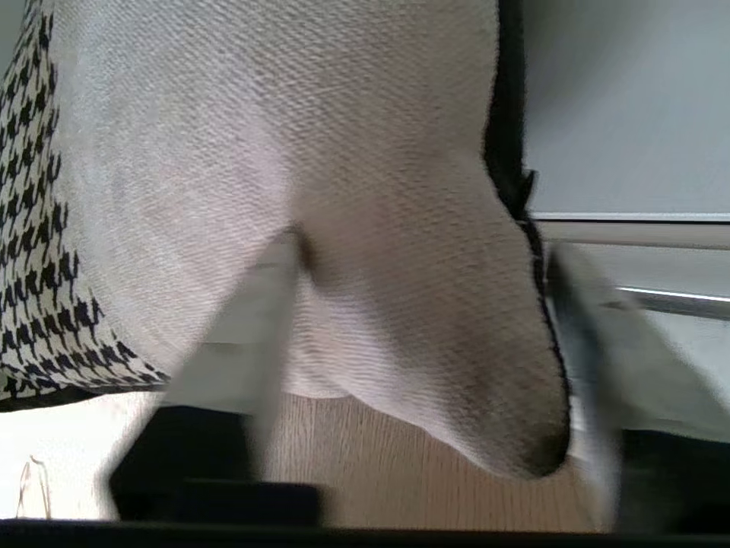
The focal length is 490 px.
**Question:** What's the distance from my viewpoint to the spot at column 210, row 257? Answer in a sentence.
**Answer:** From the viewpoint of this photo, the spot at column 210, row 257 is 15.6 centimeters away.

**Question:** Which one is less deep in the scene, the spot at column 648, row 210 or the spot at column 255, row 202? Answer in a sentence.
**Answer:** Of the spot at column 255, row 202 and the spot at column 648, row 210, the one nearer the lens is the spot at column 255, row 202.

**Question:** Say the depth of the spot at column 6, row 322. Answer in a sentence.
**Answer:** The spot at column 6, row 322 is at a depth of 26.6 centimeters.

**Question:** How far does the spot at column 458, row 504 lie from the point of view of this shot? Answer in a sentence.
**Answer:** From the lens, the spot at column 458, row 504 is about 32.3 centimeters away.

**Question:** Where along the depth axis is the spot at column 649, row 276, counting from the camera? Answer in a sentence.
**Answer:** Relative to the camera, the spot at column 649, row 276 sits at a depth of 17.6 centimeters.

**Question:** Calculate the distance from the spot at column 255, row 202 to the spot at column 136, row 27. Answer in a sentence.
**Answer:** Between the spot at column 255, row 202 and the spot at column 136, row 27, the distance is 8.9 centimeters.

**Question:** Are the camera and the spot at column 136, row 27 more than 7 centimeters apart?
**Answer:** yes

